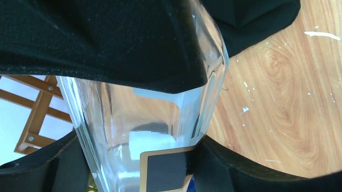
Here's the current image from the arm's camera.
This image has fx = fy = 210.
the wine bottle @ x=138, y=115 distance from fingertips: 0.07 meters
